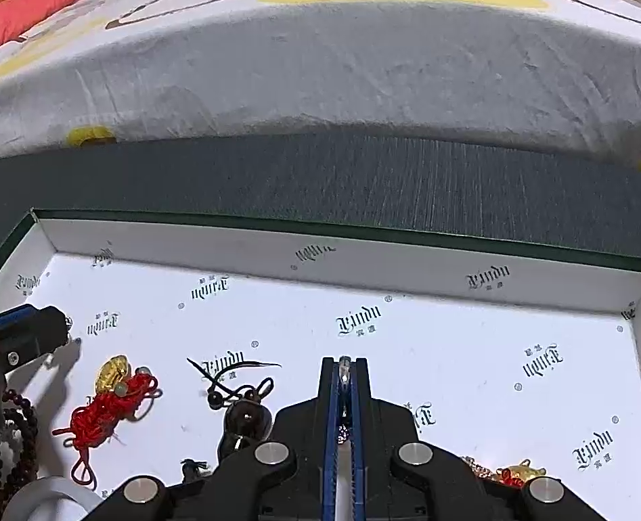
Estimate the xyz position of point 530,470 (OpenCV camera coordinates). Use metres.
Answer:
(0.072, 0.074, 0.119)

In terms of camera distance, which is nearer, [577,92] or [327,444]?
[327,444]

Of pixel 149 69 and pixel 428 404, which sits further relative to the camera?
pixel 149 69

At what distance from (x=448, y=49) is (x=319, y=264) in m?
0.209

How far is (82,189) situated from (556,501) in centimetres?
36.5

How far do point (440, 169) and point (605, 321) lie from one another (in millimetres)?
153

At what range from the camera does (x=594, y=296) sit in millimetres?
149

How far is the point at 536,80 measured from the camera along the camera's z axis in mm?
265

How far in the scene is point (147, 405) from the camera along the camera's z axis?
155 millimetres

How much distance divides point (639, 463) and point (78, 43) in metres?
0.632

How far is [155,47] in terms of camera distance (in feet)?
1.091

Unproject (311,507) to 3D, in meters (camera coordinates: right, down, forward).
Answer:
(-0.002, 0.045, 0.066)

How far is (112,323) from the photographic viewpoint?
186mm

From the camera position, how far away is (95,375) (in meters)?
0.167

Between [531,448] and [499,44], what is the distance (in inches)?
10.73

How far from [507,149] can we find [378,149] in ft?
0.322

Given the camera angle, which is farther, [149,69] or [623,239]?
[149,69]

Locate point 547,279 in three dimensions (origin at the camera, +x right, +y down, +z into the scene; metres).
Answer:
(0.092, 0.008, 0.151)

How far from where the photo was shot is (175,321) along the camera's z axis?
0.600 ft

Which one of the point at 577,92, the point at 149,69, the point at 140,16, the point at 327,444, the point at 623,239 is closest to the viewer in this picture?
the point at 327,444

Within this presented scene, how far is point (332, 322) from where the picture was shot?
0.172 meters

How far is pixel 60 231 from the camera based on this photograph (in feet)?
0.699

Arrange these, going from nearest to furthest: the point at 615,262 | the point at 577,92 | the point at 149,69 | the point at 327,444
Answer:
the point at 327,444, the point at 615,262, the point at 577,92, the point at 149,69
